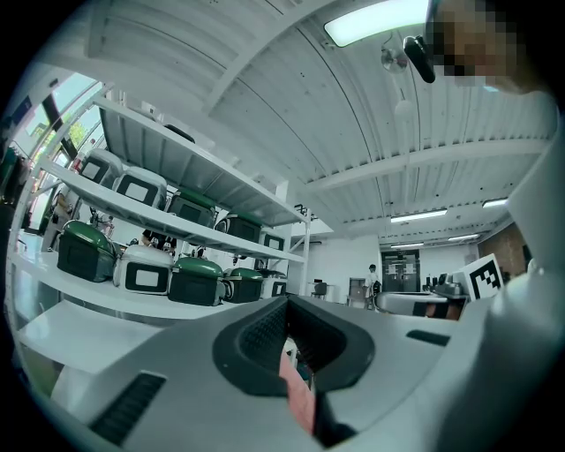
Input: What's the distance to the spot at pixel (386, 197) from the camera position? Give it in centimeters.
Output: Around 226.0 cm.
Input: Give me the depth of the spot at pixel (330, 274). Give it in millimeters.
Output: Approximately 4316 mm.
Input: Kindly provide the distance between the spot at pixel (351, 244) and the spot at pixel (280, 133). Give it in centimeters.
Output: Best guess: 410.3 cm.
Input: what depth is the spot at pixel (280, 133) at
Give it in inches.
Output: Depth: 58.6 in.
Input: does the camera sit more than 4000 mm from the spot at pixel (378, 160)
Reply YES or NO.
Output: NO.
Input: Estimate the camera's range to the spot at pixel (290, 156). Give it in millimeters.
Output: Depth: 1831 mm.
